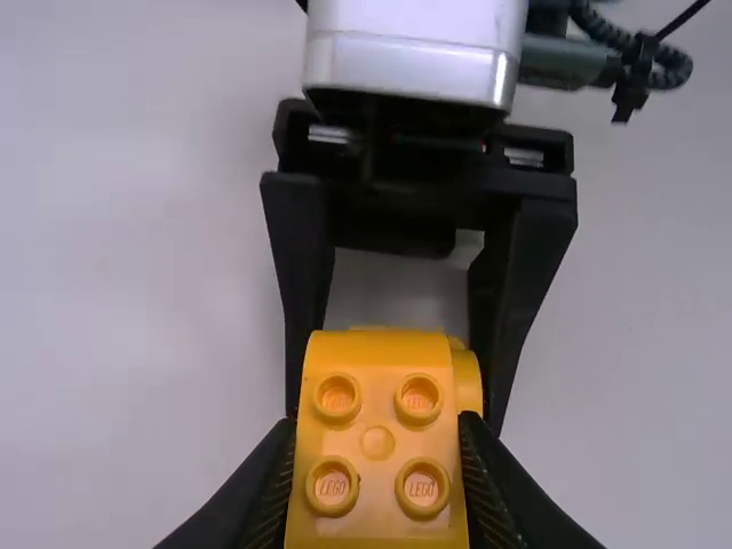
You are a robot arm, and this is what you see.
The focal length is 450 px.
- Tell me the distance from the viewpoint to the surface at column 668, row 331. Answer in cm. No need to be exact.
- Somewhere near 19 centimetres.
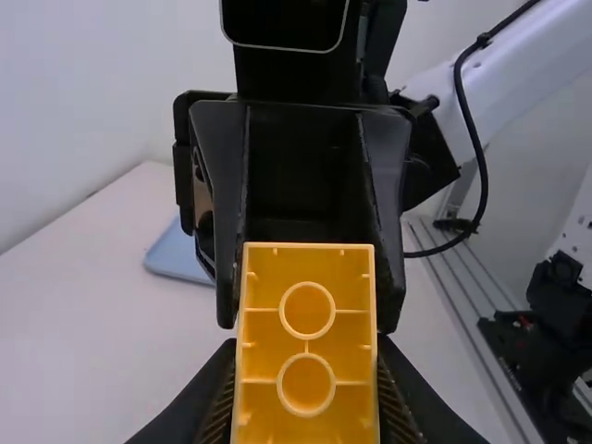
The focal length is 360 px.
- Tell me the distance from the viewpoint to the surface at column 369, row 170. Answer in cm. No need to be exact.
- Somewhere near 12 centimetres.
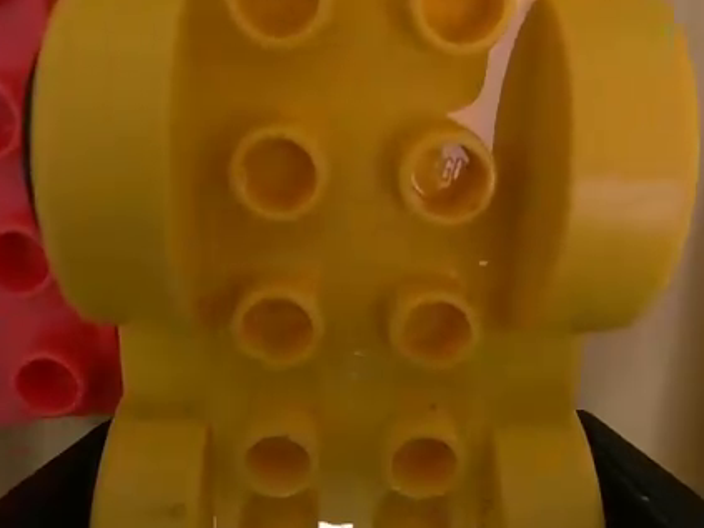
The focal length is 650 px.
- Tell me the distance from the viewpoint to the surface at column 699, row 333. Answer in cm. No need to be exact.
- Somewhere near 9 centimetres.
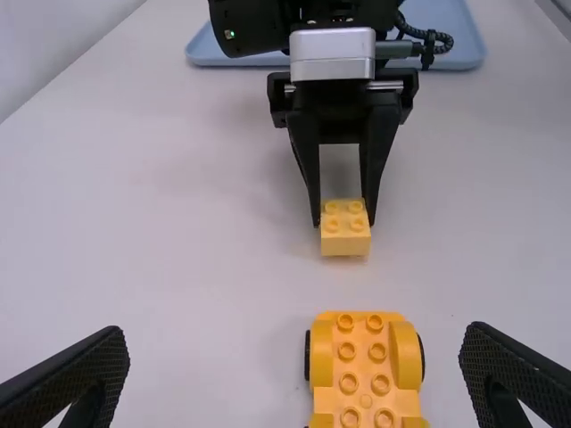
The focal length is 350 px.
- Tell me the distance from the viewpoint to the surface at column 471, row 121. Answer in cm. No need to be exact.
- Somewhere near 35 centimetres.
